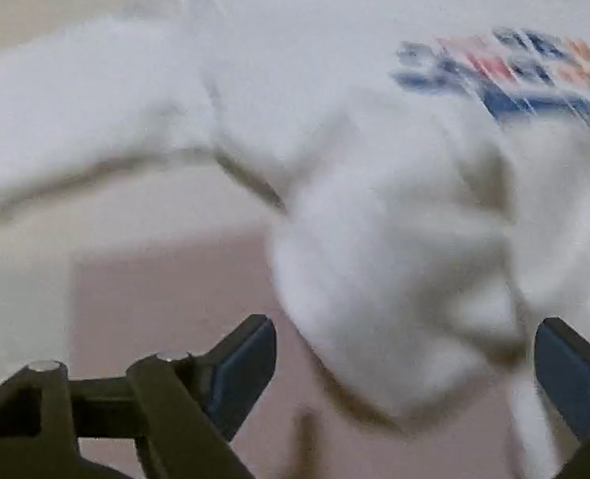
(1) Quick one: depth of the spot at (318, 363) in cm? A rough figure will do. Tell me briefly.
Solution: The spot at (318, 363) sits 21 cm from the camera.
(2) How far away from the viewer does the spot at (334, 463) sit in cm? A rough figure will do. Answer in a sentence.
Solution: Measured from the camera, the spot at (334, 463) is 19 cm away.
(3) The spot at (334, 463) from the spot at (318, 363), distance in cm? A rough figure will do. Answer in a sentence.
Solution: The direct distance between the spot at (334, 463) and the spot at (318, 363) works out to 4 cm.
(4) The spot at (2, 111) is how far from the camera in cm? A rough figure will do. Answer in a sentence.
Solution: The spot at (2, 111) appears at a camera distance of 31 cm.
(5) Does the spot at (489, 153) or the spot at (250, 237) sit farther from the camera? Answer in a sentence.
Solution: Seen from the camera, of the spot at (489, 153) and the spot at (250, 237) the further one is the spot at (250, 237).
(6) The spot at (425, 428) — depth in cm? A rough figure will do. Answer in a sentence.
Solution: The camera sees the spot at (425, 428) at a depth of 19 cm.
